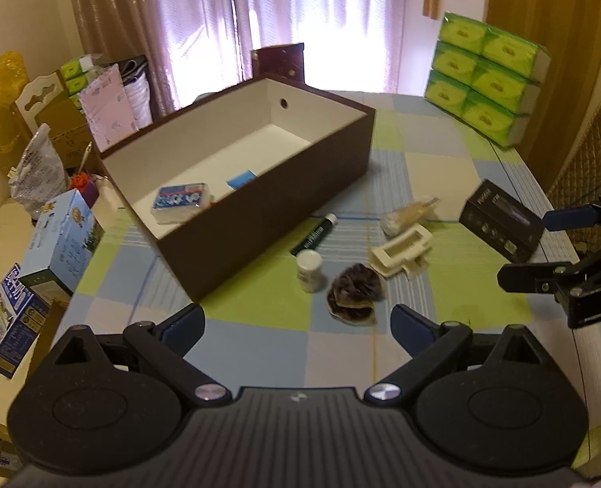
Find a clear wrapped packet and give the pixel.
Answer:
[408,215]

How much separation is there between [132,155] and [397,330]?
431 mm

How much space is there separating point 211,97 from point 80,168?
31.47 inches

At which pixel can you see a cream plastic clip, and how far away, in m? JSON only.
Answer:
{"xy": [400, 251], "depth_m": 0.341}

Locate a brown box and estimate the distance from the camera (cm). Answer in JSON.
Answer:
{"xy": [284, 203], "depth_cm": 34.2}

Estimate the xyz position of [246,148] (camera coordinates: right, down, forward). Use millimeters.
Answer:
(-98, -173, 513)

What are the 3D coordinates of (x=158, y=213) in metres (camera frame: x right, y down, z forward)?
(-0.201, -0.043, 0.388)

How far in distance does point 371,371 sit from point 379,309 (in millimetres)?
72

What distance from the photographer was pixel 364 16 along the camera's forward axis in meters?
1.078

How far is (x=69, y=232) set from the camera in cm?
53.7

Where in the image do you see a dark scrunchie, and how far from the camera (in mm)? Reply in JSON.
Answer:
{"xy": [354, 293], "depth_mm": 294}

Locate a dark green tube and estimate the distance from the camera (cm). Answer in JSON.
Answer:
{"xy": [314, 235], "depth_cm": 37.5}

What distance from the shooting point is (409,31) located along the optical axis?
3.352 ft

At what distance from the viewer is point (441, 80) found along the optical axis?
0.569 m

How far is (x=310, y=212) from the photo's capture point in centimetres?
40.0

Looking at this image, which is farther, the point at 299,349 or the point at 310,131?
the point at 310,131

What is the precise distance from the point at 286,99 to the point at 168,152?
0.225 meters

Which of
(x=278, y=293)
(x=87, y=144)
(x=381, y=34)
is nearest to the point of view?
(x=278, y=293)

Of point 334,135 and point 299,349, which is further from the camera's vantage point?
point 334,135

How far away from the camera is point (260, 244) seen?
35.4 cm

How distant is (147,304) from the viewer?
32.1 centimetres

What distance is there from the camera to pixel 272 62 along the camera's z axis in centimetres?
47.2

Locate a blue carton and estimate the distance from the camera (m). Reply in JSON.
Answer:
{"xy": [61, 243], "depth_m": 0.498}
